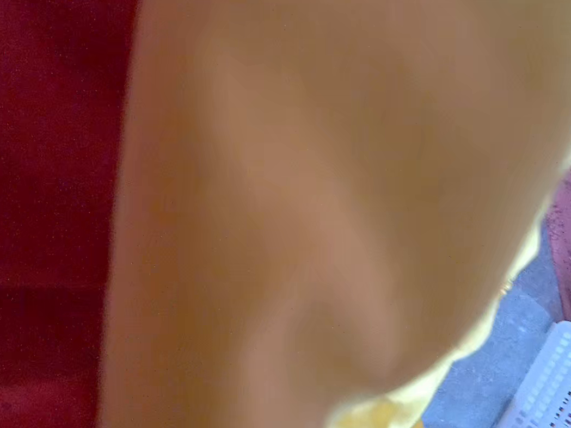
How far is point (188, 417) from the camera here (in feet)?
0.31

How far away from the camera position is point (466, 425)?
477 mm

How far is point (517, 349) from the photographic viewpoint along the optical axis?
507mm

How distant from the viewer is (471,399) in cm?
45.2

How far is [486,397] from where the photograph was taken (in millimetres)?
492

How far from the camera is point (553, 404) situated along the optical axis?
1.729ft
